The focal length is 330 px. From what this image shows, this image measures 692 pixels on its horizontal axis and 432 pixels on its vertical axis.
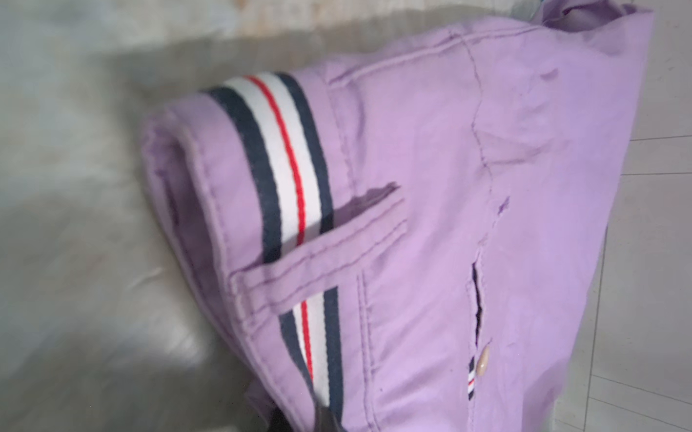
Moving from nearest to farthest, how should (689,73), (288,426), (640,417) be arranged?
(288,426) < (689,73) < (640,417)

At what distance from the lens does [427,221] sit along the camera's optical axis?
0.110m

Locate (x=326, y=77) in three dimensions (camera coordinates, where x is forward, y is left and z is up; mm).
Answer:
(78, 5, 31)

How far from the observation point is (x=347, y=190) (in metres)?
0.085

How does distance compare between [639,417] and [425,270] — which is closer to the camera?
[425,270]

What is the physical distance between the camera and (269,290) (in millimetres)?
73

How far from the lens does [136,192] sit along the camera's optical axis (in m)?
0.057

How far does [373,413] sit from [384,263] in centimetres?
4.9

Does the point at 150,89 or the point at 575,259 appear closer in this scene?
the point at 150,89

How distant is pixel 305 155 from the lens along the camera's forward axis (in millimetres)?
74

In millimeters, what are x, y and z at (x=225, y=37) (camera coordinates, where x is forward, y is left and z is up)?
(67, 26, 35)

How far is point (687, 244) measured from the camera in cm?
47.7

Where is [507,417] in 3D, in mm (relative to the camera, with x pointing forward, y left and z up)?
(239, -112, -132)

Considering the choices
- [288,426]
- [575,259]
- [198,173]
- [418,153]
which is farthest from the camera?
[575,259]

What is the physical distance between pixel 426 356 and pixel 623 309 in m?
0.570

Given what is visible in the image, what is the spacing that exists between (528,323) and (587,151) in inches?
4.76

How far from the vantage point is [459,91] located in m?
0.116

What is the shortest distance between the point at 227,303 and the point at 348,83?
5.6cm

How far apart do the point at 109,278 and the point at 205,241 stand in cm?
1.8

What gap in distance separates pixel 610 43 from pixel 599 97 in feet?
0.131

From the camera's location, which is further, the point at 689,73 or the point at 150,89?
the point at 689,73

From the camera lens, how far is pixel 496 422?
220 millimetres

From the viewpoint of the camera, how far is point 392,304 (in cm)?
10.5
